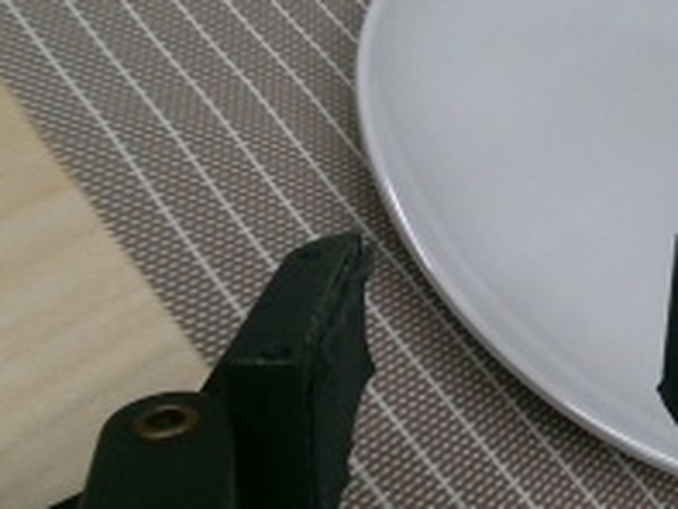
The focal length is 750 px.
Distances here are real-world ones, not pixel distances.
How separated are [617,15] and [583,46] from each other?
2.5 centimetres

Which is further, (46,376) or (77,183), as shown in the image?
(77,183)

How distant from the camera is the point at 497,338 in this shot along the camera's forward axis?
15.7cm

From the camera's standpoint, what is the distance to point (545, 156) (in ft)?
0.70

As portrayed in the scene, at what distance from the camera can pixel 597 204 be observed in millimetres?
207

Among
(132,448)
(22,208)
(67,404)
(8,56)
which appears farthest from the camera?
(8,56)

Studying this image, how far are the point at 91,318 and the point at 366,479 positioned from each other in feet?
0.21

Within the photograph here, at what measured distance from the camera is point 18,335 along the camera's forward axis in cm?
15.7

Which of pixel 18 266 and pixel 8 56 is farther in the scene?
pixel 8 56

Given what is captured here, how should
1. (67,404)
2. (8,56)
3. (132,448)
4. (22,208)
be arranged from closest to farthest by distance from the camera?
(132,448) → (67,404) → (22,208) → (8,56)

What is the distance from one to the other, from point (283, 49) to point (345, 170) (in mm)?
43

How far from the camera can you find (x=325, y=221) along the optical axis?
18.6 centimetres

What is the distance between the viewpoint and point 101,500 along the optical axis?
0.06 metres

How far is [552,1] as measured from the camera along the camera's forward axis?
25.0 cm

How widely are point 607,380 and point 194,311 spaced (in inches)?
3.88

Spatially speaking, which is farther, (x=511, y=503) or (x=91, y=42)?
(x=91, y=42)

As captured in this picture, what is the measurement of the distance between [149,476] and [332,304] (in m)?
0.03

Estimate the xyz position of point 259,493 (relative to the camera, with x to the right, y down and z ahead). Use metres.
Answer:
(-0.008, 0.025, 0.079)

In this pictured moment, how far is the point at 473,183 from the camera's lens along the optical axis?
0.20 meters

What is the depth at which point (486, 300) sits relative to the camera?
0.17 metres

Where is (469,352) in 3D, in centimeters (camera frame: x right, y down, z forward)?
(3.1, 2.3, 17.4)

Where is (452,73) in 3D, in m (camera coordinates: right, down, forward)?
(0.034, -0.053, 0.218)

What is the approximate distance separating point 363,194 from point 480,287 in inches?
1.55
